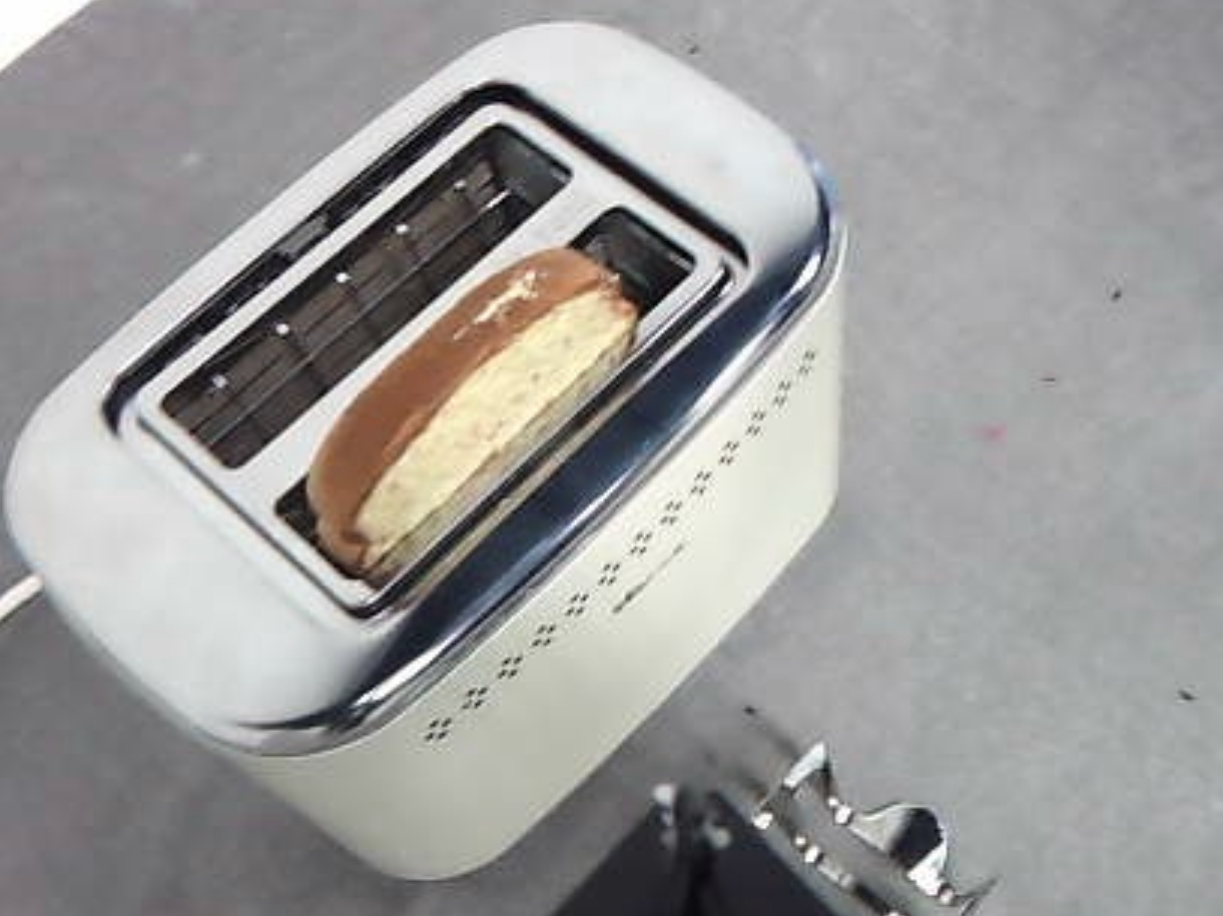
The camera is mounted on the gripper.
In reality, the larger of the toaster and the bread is the toaster.
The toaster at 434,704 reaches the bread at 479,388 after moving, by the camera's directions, 0.7 inches right, 3.3 inches up and 1.0 inches back.
